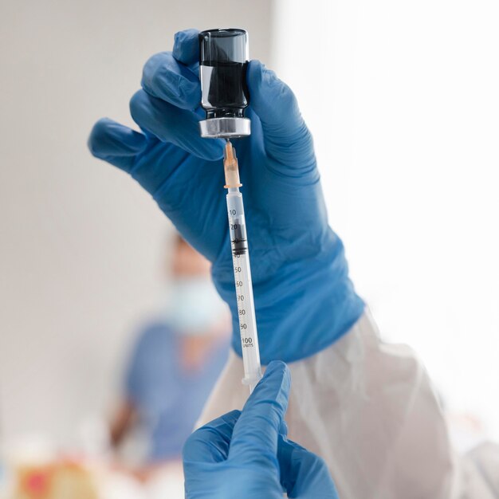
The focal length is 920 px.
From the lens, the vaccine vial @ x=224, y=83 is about 0.345 metres away.
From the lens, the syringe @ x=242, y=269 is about 0.369 metres away.
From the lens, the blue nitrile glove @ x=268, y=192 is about 0.404 metres away.
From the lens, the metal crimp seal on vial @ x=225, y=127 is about 0.342 metres away.
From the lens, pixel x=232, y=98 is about 0.347 metres away.
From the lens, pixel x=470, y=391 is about 0.544 metres away.
